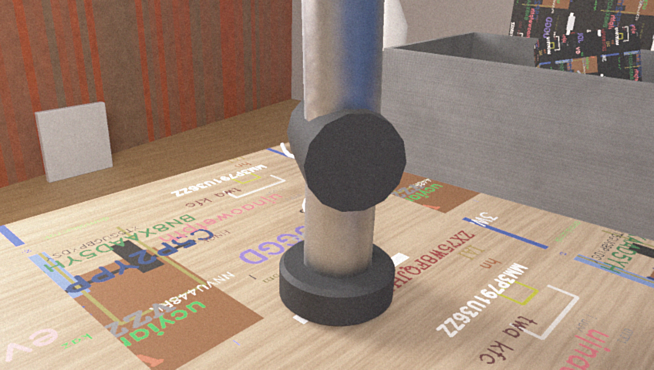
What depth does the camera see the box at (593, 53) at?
roughly 72.9 cm
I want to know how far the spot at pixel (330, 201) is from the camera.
roughly 40.1 cm
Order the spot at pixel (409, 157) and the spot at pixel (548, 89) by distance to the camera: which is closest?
the spot at pixel (548, 89)
